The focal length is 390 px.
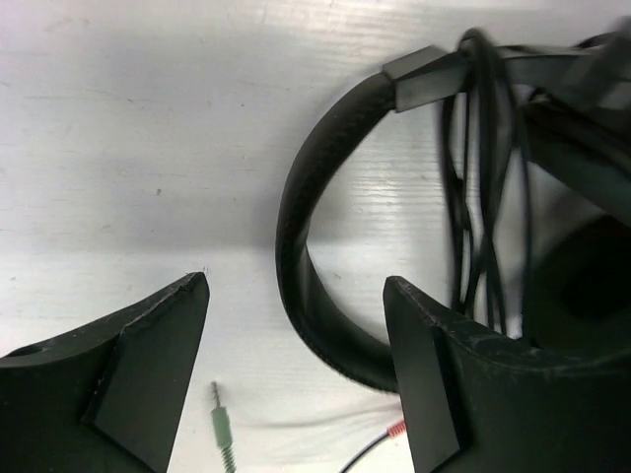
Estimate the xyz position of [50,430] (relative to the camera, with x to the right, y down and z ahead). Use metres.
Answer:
(-0.043, 0.032, 0.064)

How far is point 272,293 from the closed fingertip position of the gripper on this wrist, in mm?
57

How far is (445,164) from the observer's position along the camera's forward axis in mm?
179

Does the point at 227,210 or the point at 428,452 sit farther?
the point at 227,210

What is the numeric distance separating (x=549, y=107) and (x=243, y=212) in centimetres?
13.2

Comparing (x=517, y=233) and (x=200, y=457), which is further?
(x=200, y=457)

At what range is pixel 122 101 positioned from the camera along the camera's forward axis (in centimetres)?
16.0

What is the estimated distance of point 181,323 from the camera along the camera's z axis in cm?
12.4

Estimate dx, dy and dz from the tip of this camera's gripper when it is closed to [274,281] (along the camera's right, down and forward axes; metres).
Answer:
(-0.012, 0.005, 0.051)

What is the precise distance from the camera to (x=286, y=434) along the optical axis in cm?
24.9

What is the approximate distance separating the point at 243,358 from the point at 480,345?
6.53 inches

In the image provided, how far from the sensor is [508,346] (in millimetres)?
78

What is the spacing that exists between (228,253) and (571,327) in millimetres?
176

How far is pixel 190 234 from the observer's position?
0.612 feet

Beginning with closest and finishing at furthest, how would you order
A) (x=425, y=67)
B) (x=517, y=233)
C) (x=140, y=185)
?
(x=425, y=67) < (x=140, y=185) < (x=517, y=233)

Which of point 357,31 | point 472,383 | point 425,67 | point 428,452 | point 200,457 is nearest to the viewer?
point 472,383

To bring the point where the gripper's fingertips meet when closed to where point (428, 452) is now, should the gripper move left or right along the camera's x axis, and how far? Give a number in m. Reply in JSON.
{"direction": "right", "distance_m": 0.035}

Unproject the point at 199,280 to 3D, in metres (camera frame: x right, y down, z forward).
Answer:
(-0.040, 0.015, 0.144)

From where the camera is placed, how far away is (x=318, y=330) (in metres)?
0.183

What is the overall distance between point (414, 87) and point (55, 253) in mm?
178

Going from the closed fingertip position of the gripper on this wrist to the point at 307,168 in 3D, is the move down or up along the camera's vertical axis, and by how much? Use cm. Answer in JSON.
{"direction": "up", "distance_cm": 4.3}

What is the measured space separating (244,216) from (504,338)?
0.129 meters

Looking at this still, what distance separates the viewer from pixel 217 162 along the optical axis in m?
0.173

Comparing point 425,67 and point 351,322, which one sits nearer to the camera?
point 425,67

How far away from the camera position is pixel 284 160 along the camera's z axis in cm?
17.4

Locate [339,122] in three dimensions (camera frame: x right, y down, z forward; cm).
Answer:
(1.1, -4.2, 13.7)

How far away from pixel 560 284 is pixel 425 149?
0.102 m
